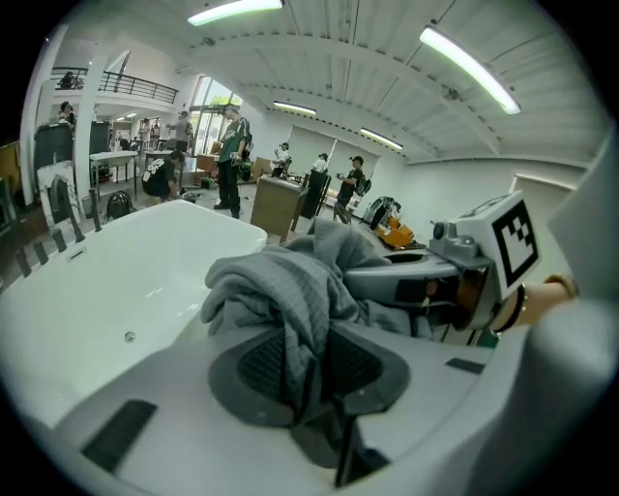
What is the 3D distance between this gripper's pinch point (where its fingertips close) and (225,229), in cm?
85.7

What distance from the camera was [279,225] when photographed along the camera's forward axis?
61.60 inches

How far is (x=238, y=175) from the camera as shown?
1.967 meters

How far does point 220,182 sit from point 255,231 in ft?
6.031

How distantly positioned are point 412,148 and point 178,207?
5.306 m

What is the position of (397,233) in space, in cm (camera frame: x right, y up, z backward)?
(214.1, 32.1, -310.1)

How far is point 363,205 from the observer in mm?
5060

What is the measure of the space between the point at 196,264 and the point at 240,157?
1.631 metres

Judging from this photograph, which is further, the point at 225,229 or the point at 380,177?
the point at 380,177

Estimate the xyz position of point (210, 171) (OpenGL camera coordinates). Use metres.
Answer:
(-2.571, 2.009, -3.187)

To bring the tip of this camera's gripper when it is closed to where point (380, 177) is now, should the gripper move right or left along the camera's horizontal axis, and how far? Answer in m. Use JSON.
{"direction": "right", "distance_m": 2.615}

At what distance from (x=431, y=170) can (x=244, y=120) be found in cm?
455.5

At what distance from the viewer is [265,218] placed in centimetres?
154.8

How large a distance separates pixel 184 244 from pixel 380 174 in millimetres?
5715

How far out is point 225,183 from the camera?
196.8 cm

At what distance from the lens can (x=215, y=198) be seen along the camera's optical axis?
99.54 inches

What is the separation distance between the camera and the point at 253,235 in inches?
30.76

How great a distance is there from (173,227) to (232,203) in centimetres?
144.9

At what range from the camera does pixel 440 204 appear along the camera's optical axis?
8.386ft

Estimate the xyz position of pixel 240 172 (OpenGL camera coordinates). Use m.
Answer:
(-1.017, 1.136, -1.957)

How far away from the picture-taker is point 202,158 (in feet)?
8.820
